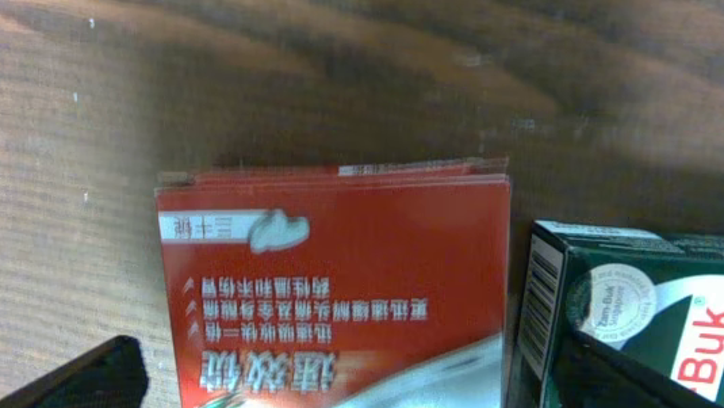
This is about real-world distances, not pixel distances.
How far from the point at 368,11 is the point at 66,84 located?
81 mm

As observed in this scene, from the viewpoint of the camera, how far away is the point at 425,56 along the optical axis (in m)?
0.109

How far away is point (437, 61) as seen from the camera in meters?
0.109

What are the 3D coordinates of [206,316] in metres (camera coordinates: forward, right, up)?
(0.090, -0.033, -0.023)

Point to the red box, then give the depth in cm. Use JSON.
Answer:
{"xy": [334, 269], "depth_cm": 8.7}

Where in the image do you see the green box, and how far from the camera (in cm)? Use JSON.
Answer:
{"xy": [642, 297], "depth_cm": 9.4}

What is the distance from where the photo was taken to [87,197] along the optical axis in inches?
4.60

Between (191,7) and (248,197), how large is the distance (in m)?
0.057

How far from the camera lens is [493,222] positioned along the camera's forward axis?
0.281ft

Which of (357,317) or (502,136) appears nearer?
(357,317)

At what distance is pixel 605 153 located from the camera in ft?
0.369

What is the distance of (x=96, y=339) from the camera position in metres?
0.125

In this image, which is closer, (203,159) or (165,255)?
(165,255)

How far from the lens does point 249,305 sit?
0.294 feet

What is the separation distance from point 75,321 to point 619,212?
0.504 ft

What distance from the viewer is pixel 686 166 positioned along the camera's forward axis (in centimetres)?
11.3

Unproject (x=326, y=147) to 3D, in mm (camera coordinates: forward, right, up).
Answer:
(113, -9, 15)

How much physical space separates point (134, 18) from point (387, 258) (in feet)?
0.289
